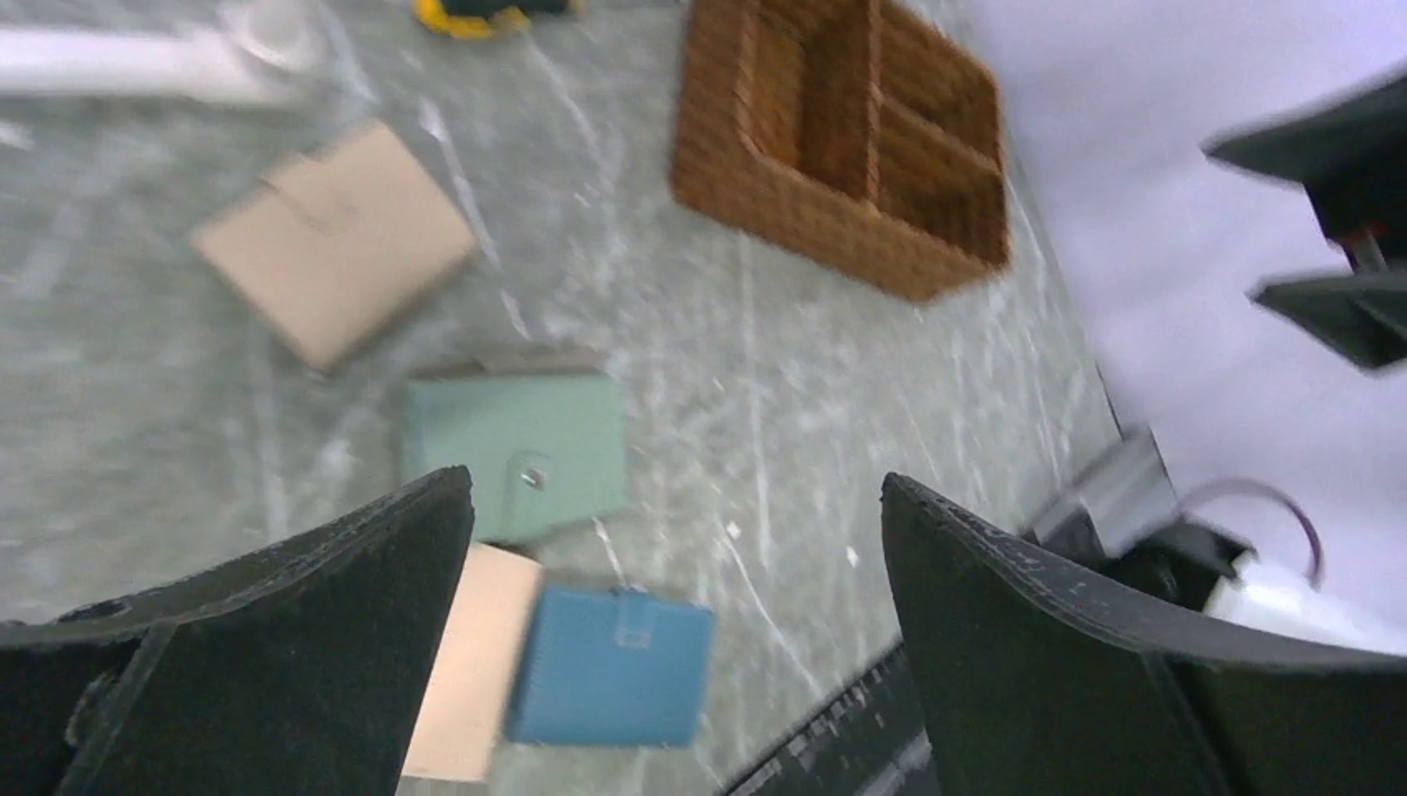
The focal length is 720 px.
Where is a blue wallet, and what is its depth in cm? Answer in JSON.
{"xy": [613, 670], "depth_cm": 37.4}
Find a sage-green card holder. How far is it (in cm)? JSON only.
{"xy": [515, 415], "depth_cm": 34.8}
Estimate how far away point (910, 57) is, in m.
0.582
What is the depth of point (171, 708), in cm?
6.6
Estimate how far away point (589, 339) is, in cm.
42.6
